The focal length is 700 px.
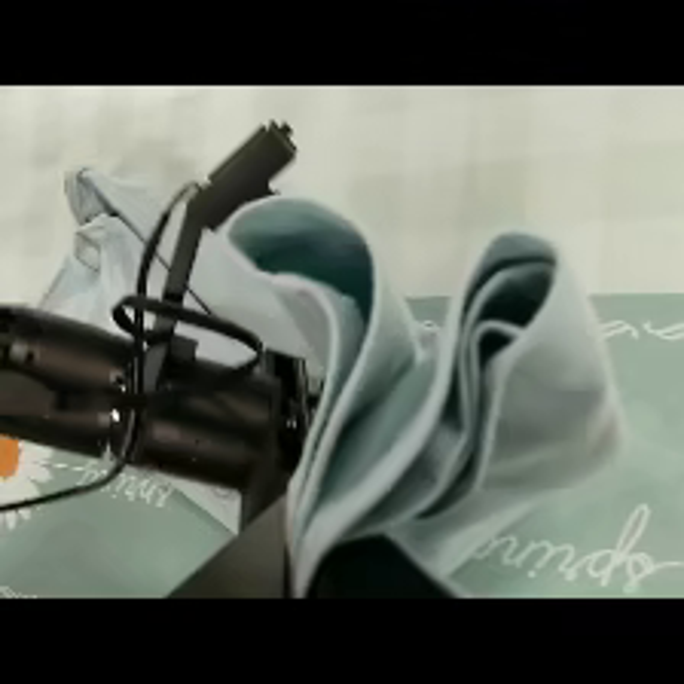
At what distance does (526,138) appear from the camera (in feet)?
1.300

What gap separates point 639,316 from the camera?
0.363 m

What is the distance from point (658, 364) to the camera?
0.357 metres

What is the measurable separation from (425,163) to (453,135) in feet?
0.072

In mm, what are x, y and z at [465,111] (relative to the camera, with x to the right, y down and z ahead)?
(100, -159, 415)

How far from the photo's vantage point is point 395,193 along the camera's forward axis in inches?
17.18

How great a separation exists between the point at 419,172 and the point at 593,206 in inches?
4.11

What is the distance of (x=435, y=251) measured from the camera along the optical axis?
0.421 metres

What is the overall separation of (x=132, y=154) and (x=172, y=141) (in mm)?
41

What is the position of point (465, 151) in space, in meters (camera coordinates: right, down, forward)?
(0.100, -0.136, 0.414)

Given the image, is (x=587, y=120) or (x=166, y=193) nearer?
(x=587, y=120)

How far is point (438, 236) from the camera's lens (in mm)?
421

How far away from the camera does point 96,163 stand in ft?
1.890

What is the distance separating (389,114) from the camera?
439 millimetres

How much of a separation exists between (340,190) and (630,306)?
0.192 m

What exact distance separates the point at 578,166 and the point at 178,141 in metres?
0.293

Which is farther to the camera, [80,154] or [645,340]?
[80,154]

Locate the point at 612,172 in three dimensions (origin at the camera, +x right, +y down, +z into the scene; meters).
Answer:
(0.167, -0.110, 0.373)

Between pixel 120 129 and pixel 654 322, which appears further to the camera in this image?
pixel 120 129

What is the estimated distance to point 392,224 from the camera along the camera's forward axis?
1.432 ft

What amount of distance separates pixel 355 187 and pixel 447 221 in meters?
0.068
